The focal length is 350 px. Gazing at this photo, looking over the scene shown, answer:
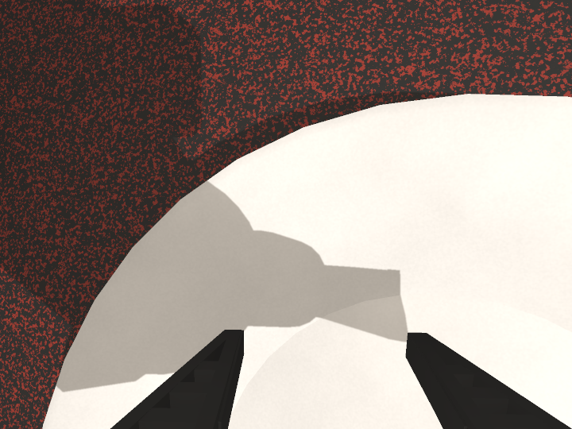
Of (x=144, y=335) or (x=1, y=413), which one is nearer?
(x=144, y=335)

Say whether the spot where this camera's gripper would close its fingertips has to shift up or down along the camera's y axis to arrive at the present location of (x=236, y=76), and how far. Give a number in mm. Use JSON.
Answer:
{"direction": "up", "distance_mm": 85}

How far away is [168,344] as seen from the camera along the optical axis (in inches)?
4.34

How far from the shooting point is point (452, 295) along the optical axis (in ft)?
0.328

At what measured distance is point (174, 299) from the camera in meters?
0.108

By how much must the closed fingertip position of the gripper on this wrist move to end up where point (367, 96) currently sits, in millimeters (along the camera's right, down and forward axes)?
(16, -74, 20)

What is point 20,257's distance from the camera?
0.146 metres

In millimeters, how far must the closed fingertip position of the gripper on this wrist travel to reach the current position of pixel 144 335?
56

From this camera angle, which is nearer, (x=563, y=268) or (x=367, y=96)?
(x=563, y=268)

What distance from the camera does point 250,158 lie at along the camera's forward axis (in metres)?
0.099

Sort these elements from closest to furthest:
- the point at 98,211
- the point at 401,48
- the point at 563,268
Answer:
the point at 563,268 → the point at 401,48 → the point at 98,211

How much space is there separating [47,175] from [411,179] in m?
0.143

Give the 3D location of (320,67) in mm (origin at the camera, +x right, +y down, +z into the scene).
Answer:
(12, -50, 121)

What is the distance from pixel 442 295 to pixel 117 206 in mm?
118

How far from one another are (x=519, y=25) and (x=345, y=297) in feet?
0.319

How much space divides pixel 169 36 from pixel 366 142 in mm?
95

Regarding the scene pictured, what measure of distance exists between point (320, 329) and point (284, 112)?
0.073 m

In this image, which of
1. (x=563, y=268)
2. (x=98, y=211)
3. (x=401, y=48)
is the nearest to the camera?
(x=563, y=268)

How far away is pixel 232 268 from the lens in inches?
4.21

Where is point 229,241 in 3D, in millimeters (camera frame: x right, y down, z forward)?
(-17, 8, 105)

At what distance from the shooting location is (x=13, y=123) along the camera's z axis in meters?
0.155

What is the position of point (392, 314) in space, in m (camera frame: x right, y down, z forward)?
(0.031, 0.029, 0.104)

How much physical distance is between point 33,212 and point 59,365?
0.062 m

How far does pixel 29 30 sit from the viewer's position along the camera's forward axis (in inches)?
6.21

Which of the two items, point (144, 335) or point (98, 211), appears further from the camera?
point (98, 211)

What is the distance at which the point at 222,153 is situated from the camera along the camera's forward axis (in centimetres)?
12.7

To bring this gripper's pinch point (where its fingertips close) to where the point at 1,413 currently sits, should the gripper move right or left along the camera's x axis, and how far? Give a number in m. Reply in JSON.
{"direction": "left", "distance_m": 0.124}
